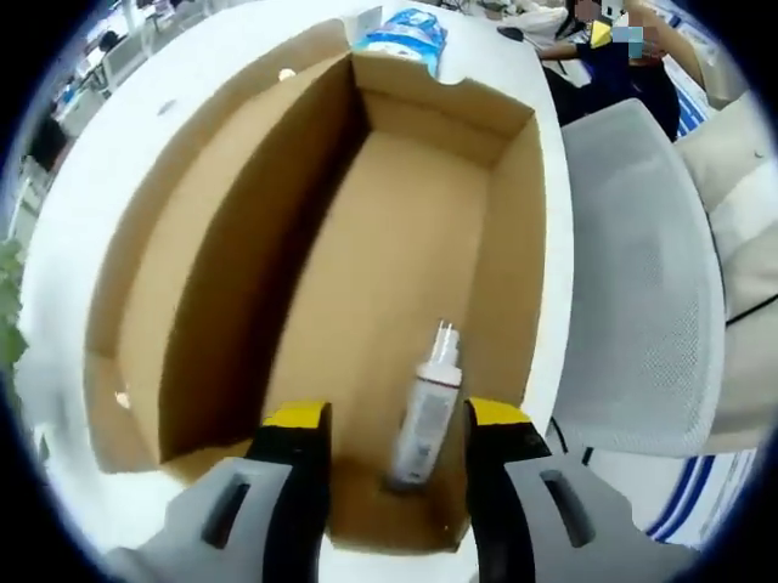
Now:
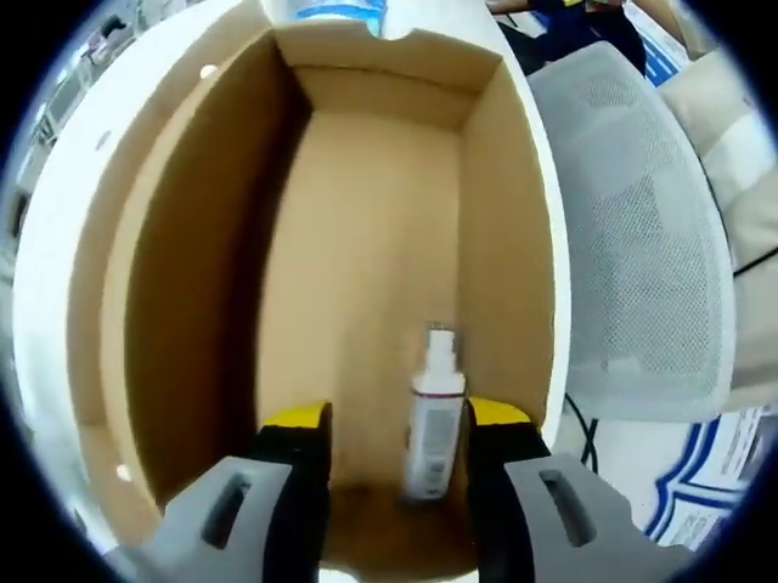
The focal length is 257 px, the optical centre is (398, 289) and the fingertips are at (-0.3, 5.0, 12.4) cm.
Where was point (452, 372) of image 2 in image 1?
[453, 365]
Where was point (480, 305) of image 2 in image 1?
[485, 313]
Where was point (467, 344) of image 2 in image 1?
[468, 346]
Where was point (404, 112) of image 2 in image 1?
[447, 145]
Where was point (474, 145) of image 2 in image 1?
[500, 183]
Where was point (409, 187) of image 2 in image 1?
[442, 211]
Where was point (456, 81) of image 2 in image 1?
[493, 127]
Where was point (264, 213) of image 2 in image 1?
[315, 213]
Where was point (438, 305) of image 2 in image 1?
[449, 311]
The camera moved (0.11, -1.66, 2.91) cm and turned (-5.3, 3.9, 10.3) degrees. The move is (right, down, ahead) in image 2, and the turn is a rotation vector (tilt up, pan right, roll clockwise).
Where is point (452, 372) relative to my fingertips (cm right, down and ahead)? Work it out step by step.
Same point in image 1: (453, 365)
Lens distortion: small
Without the rotation = (453, 365) rotated by (5.3, -3.9, -10.3) degrees = (444, 330)
Shift in y = 330 - 372 = -42 px
Pixels from centre = 330 - 289 = 41 px
Depth = (focal length · move down - pixels from centre · move ahead) / shift = (257 · (-1.66) - 41 · 2.91) / (-42) = (-426.62 - 119.31) / (-42) = -545.93 / (-42) = 13.0 cm
Right of the camera ≈ 2.9 cm
Down from the camera ≈ 4.4 cm
Offset = (right, down, depth) - fingertips = (2.9, 4.4, 13.0) - (-0.3, 5.0, 12.4) = (3.2, -0.6, 0.6) cm
Would closing now pinch that exact spot? maybe
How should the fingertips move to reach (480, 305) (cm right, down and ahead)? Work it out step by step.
Same point in image 1: (485, 313)
Lens distortion: small
Without the rotation = (485, 313) rotated by (5.3, -3.9, -10.3) degrees = (467, 275)
Shift in y = 275 - 305 = -30 px
Pixels from centre = 275 - 289 = -14 px
Depth = (focal length · move down - pixels from centre · move ahead) / shift = (257 · (-1.66) - (-14) · 2.91) / (-30) = (-426.62 - (-40.74)) / (-30) = -385.88 / (-30) = 12.9 cm
Right of the camera ≈ 4.3 cm
Down from the camera ≈ 0.8 cm
Offset = (right, down, depth) - fingertips = (4.3, 0.8, 12.9) - (-0.3, 5.0, 12.4) = (4.6, -4.2, 0.5) cm
Would closing now pinch that exact spot? no
